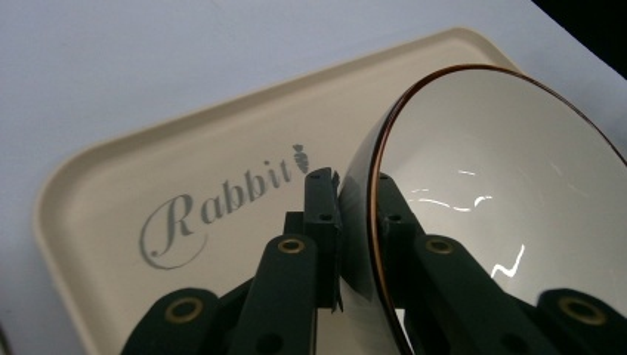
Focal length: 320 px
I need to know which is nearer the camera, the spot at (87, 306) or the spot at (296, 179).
Looks like the spot at (87, 306).
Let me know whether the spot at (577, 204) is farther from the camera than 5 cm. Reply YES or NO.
YES
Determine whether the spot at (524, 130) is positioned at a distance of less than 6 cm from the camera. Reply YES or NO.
NO
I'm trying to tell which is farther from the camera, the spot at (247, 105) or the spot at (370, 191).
The spot at (247, 105), I'd say.
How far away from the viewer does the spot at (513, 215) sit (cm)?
Roughly 13.3 cm.
